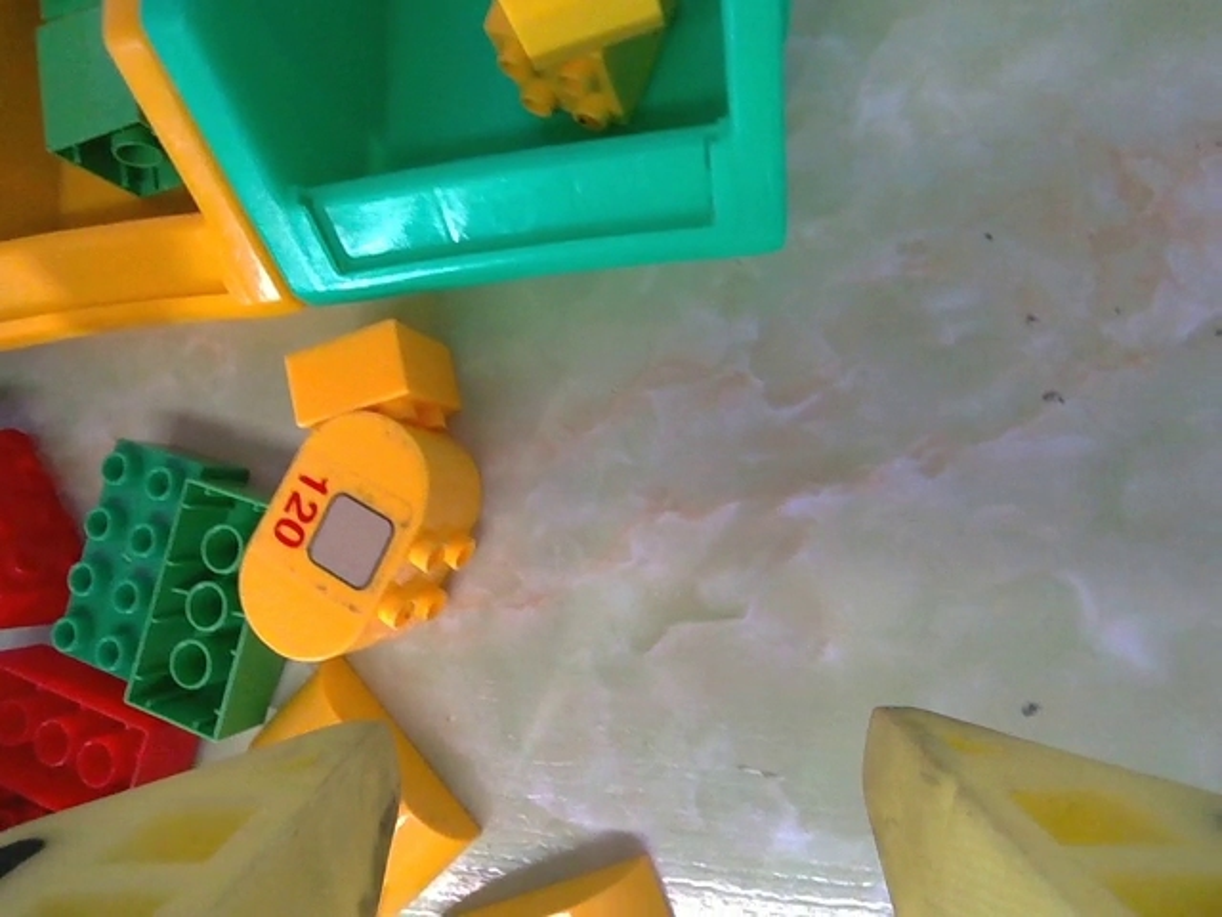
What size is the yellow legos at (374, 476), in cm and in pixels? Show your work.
Physical size ~ 8.0 cm
Edges: (335, 655), (407, 330)
Size in the image = sqrt((407 - 335)**2 + (655 - 330)**2) = 333 px
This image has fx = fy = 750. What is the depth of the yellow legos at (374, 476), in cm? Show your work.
Distance from the camera = focal length * physical size / size in the image = 750 * 8.0 / 333 = 18.0 cm
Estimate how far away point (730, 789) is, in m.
0.182
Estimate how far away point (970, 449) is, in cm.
17.6
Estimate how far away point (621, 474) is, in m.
0.196
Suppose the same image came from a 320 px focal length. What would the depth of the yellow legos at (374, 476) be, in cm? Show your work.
Distance from the camera = focal length * physical size / size in the image = 320 * 8.0 / 333 = 7.7 cm
